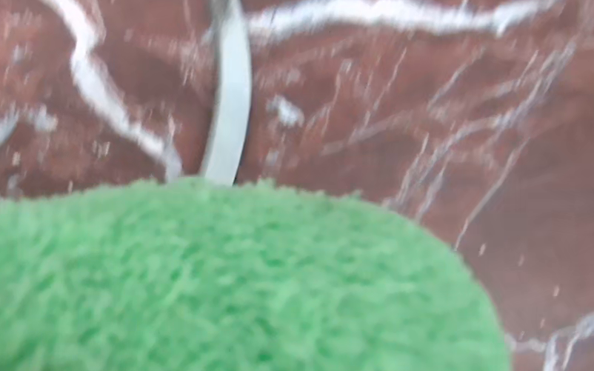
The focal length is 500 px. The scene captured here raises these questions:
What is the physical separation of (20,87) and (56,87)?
1.7cm

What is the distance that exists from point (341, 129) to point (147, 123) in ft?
0.271

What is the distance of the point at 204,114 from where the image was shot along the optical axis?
216 millimetres

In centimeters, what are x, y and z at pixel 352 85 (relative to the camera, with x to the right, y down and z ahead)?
(2.0, -3.8, 22.2)

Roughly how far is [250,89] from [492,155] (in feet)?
0.331

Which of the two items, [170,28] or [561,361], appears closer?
[170,28]

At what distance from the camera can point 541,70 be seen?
0.230 m

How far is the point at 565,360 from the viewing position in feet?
0.832

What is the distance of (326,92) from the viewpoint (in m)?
0.221

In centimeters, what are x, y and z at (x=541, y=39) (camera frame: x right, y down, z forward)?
(8.8, -5.1, 22.8)

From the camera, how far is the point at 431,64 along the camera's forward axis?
224mm

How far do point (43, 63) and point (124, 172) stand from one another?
0.188 feet

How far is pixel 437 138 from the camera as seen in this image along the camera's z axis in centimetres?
23.0

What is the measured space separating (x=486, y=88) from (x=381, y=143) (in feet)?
0.140

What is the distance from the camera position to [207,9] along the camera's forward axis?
0.685 feet

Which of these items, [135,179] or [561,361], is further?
[561,361]

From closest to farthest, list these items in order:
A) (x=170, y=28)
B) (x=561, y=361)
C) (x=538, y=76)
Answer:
(x=170, y=28), (x=538, y=76), (x=561, y=361)

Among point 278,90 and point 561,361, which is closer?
point 278,90

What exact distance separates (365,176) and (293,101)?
0.043 metres

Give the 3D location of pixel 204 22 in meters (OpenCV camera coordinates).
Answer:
(-0.040, -0.063, 0.210)

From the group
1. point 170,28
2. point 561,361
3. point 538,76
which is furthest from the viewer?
point 561,361

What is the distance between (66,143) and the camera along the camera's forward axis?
0.210 m

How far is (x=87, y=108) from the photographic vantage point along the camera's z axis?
8.20 inches
